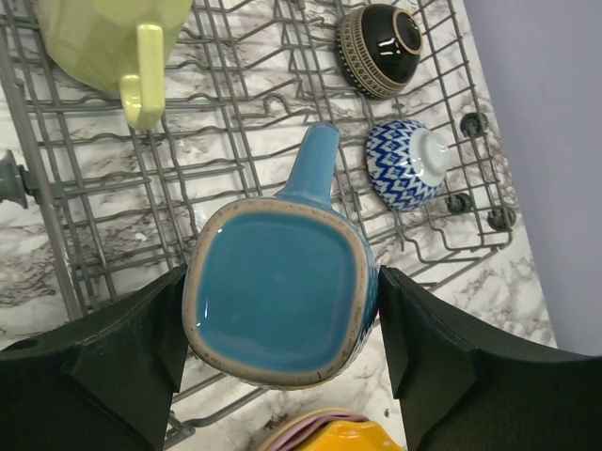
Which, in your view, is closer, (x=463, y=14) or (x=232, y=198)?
(x=232, y=198)

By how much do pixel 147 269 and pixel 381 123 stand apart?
313 millimetres

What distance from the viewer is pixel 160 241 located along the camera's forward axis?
289 millimetres

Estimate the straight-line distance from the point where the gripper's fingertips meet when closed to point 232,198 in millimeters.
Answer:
197

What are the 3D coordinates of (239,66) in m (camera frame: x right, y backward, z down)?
(-0.062, -0.349, -0.156)

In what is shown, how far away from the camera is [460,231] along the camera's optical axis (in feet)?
1.79

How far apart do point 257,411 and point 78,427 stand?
0.906 feet

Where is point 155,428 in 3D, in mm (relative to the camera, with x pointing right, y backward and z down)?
(-42, -104, 57)

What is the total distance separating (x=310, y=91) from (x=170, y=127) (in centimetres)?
16.7

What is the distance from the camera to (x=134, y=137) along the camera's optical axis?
0.929 feet

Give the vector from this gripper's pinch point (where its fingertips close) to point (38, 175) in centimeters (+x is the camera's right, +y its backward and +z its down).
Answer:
(-12.1, -2.5, -4.5)

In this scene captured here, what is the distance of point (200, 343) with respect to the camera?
100 millimetres

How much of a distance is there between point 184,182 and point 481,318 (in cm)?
46.9

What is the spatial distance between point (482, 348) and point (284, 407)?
0.30 m

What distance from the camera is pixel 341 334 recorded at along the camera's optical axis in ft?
0.33

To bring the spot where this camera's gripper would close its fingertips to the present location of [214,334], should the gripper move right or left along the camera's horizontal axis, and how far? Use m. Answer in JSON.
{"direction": "left", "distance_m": 0.018}

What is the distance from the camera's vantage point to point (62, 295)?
247 millimetres

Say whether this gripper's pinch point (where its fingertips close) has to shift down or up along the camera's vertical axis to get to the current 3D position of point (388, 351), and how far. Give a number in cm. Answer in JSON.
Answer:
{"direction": "down", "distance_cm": 2.4}

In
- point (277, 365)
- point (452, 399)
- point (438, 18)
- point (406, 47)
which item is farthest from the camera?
point (438, 18)

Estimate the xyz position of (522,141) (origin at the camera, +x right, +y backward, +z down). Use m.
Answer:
(0.402, -0.672, -0.163)

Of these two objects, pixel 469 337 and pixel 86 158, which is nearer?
pixel 469 337

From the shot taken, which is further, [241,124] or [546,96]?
[546,96]

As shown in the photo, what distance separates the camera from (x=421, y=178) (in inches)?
16.23

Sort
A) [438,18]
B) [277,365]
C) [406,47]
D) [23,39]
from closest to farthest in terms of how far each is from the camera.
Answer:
1. [277,365]
2. [23,39]
3. [406,47]
4. [438,18]

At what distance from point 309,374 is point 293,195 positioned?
0.05 m

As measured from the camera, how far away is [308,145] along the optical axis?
14.3 centimetres

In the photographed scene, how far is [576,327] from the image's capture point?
68.5 cm
